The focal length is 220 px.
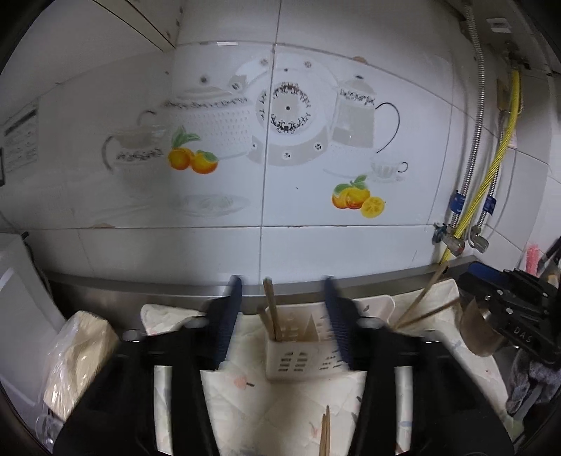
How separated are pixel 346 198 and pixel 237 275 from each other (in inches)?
8.26

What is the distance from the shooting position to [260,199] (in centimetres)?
28.9

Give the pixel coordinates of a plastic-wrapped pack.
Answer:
(77, 357)

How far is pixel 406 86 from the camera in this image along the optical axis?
240 millimetres

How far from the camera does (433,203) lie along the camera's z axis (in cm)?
35.2

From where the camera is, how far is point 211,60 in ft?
0.63

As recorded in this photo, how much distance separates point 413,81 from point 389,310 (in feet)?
1.21

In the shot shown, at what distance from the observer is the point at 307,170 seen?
0.28 metres

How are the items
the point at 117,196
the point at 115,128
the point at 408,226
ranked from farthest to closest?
the point at 408,226, the point at 117,196, the point at 115,128

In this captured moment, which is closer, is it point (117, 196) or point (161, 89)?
point (161, 89)

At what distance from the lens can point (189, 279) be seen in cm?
32.9

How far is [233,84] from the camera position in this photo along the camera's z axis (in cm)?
21.2

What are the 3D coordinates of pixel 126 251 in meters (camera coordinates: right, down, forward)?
(-0.254, 0.041, 0.284)

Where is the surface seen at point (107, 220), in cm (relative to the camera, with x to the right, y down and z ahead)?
(-27.1, -1.0, 25.3)

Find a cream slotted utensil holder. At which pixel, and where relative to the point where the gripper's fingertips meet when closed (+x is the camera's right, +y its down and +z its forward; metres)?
(298, 357), offset (0.021, 0.137, 0.116)

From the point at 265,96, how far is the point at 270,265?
247 millimetres

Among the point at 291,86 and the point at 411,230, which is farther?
the point at 411,230

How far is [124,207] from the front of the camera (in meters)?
0.25

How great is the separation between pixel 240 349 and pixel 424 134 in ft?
1.61
